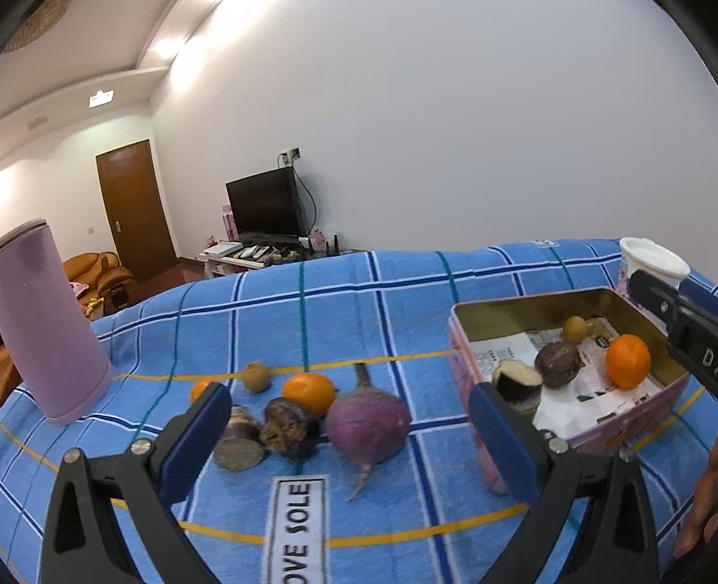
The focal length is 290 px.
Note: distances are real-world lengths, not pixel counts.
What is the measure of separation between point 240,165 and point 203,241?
1349mm

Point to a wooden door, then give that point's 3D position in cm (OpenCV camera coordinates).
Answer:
[135,208], at (-314.3, -123.3, 302.2)

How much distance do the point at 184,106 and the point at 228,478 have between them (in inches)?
135.86

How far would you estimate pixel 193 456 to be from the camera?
0.07 metres

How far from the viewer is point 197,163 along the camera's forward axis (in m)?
2.40

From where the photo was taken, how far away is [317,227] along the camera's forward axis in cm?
177.7

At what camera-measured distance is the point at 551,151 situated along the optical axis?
0.85 metres

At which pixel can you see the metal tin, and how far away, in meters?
[535, 306], 0.238 meters

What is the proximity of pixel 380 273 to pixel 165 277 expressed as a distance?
4036 millimetres

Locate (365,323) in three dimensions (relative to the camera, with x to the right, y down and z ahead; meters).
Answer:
(0.006, 0.030, 0.280)

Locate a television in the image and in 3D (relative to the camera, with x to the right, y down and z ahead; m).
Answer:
[266, 203], at (-0.598, -0.586, 1.748)

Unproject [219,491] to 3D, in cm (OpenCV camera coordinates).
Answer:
(-9.2, 13.2, 14.0)

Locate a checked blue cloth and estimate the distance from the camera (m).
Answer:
(309, 311), 0.287 m

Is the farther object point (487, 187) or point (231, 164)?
point (231, 164)

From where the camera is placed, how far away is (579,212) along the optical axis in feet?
2.88

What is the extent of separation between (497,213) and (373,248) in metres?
0.71

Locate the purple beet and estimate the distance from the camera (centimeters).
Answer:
(368,424), 14.8 centimeters

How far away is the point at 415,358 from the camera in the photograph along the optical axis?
0.828ft

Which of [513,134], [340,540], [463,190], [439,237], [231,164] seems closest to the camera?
[340,540]

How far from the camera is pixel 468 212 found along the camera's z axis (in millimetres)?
1195

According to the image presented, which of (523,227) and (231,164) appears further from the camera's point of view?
(231,164)

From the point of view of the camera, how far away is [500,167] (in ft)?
3.34
